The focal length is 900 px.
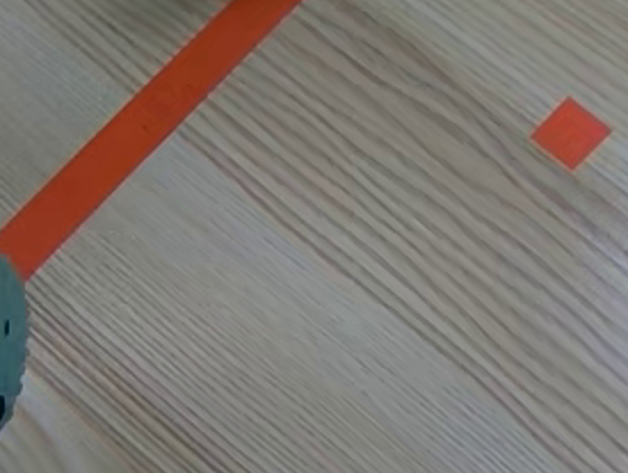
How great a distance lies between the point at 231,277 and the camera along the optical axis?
0.991ft

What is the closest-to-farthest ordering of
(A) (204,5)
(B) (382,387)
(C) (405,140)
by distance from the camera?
(B) (382,387) < (C) (405,140) < (A) (204,5)

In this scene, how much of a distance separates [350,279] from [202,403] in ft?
0.20

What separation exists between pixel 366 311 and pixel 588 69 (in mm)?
115

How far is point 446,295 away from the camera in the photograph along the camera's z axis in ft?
0.94

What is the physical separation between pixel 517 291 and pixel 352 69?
0.10 m

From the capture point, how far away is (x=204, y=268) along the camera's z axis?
11.99 inches

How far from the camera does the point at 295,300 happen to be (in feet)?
0.97

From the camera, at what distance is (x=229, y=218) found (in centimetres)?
30.9

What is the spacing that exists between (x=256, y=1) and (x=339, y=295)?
0.12 m

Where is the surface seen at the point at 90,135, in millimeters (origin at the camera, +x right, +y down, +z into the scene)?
(-77, -35, 327)

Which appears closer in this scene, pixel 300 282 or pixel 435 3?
pixel 300 282

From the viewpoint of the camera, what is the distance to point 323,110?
0.32 metres

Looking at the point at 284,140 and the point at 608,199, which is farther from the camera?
the point at 284,140

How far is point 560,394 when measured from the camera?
0.893 feet

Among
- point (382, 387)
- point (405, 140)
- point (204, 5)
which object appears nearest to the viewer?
point (382, 387)

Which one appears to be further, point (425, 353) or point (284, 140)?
point (284, 140)

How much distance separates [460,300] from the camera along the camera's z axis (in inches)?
11.28

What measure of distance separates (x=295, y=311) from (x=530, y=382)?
7.9 centimetres

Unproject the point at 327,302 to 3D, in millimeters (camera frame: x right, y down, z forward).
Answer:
(5, 22, 294)

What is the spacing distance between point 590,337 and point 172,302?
13.7 centimetres

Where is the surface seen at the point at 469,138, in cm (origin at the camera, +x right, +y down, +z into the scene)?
(5.3, -3.4, 30.3)

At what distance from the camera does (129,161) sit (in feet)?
1.05
